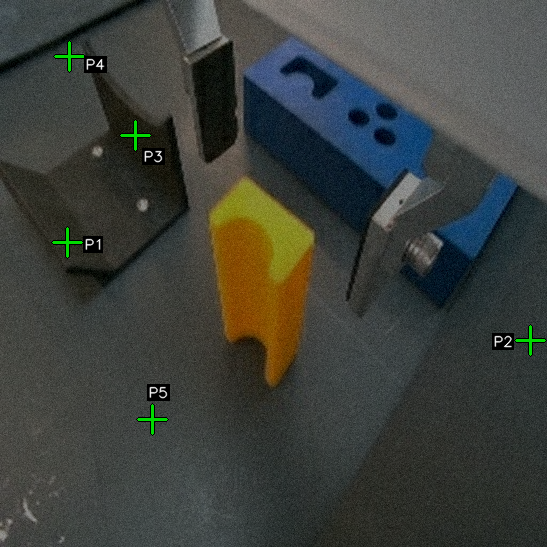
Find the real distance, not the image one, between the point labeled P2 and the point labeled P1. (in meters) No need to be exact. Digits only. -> 0.31
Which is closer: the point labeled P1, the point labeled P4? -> point labeled P1
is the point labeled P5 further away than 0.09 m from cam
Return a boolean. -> true
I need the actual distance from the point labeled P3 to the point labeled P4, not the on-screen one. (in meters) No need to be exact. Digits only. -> 0.20
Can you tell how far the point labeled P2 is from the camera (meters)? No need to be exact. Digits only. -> 0.19
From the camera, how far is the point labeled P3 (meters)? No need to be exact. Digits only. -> 0.29
